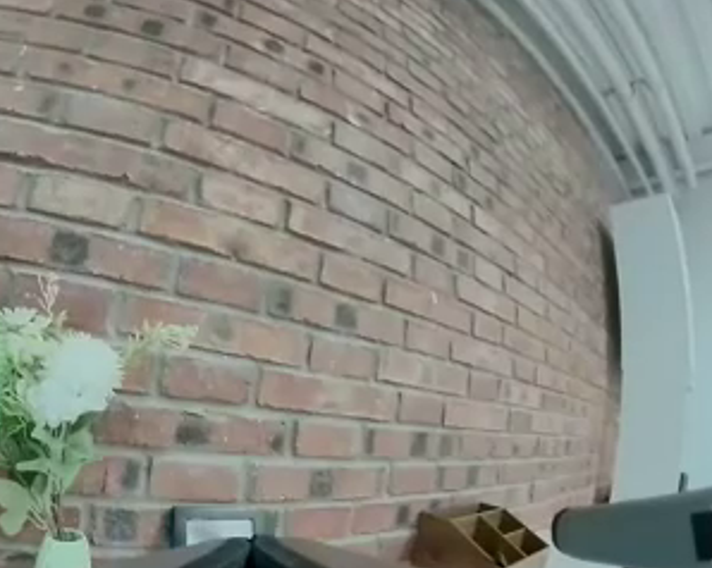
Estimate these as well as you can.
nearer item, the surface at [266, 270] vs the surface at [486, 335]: the surface at [266, 270]
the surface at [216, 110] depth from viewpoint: 44.6 centimeters
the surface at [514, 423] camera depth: 77.5 centimeters
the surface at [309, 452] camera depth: 42.4 centimeters
